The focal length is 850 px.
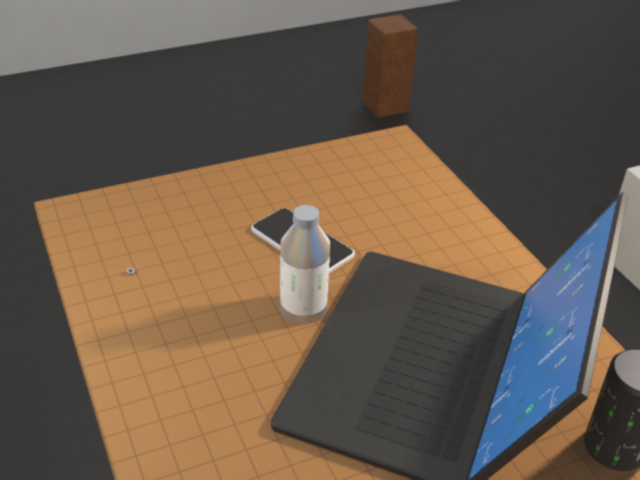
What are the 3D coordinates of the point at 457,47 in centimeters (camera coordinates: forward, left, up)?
(381.5, -61.7, 86.4)

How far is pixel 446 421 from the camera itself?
92.7 centimetres

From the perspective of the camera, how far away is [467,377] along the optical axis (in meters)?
0.979

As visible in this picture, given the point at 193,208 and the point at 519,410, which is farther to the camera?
the point at 193,208

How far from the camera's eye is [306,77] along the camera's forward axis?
139.68 inches

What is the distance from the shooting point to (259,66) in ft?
11.846

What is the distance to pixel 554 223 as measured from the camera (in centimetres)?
281.4

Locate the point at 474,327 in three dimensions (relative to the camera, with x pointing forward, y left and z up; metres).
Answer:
(1.042, -0.189, -0.107)

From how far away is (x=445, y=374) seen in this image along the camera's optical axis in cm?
98.1

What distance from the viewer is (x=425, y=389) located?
3.155 feet

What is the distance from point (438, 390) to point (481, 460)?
0.120 metres

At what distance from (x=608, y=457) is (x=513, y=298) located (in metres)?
0.256

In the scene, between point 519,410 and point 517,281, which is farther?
point 517,281

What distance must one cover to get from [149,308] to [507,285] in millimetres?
467

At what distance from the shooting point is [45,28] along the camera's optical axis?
3.436 meters

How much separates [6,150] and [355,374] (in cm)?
242.1

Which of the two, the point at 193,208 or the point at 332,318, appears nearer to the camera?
the point at 332,318
